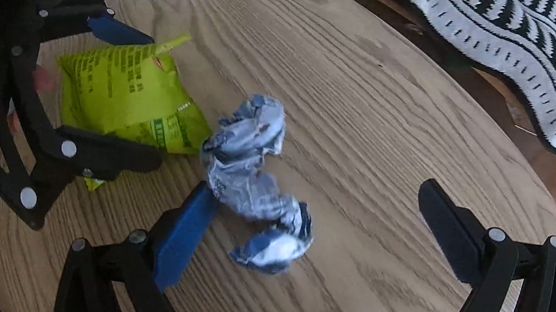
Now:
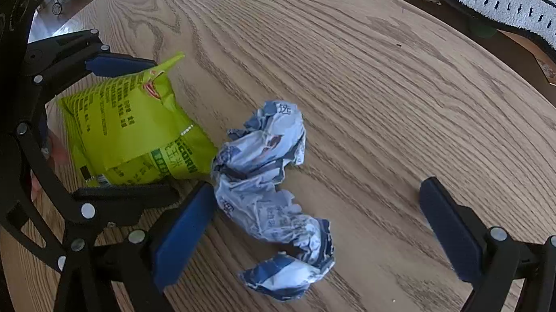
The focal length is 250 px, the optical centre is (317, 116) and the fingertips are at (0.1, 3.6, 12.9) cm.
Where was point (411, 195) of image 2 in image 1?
[374, 193]
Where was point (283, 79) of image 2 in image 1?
[272, 75]
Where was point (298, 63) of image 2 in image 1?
[287, 63]
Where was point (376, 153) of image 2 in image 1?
[347, 153]
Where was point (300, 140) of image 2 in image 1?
[280, 132]
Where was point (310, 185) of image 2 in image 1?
[288, 172]
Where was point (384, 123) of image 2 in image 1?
[357, 129]
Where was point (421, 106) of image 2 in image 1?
[390, 120]
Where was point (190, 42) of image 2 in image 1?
[189, 25]
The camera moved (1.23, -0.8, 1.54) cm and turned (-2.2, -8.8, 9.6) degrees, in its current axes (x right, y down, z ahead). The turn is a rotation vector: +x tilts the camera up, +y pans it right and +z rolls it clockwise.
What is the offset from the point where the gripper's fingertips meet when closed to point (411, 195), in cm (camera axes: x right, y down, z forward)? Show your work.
Same point in image 1: (374, 193)
Lens distortion: too large to triangulate
Depth by eye ≈ 11.6 cm
Right of the camera ≈ 4.8 cm
Down from the camera ≈ 4.0 cm
From the fingertips = (right, down, depth) − fingertips = (4.8, 4.0, 11.6) − (0.1, 3.6, 12.9) = (4.7, 0.4, -1.3) cm
Between the fingers? maybe
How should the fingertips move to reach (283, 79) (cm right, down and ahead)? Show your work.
Same point in image 1: (272, 75)
Lens distortion: small
Corrected for the turn = (272, 75) rotated by (2.2, 8.8, -9.6) degrees = (304, 71)
Disparity in x = 304 − 283 = 21 px
Pixels from centre = 304 − 317 = -13 px
Depth = (focal length × move right − pixels from centre × move ahead) / disparity = (250 × 1.23 − (-13) × 1.54) / 21 = (307.5 − (-20.02)) / 21 = 327.52 / 21 = 15.6 cm
Right of the camera = (x − centre x) × depth / focal length = (283 − 317) × 15.6 / 250 = -2.1 cm
Down from the camera = (y − centre y) × depth / focal length = (79 − 116) × 15.6 / 250 = -2.3 cm
From the fingertips = (right, down, depth) − fingertips = (-2.1, -2.3, 15.6) − (0.1, 3.6, 12.9) = (-2.2, -5.9, 2.7) cm
Between the fingers? no
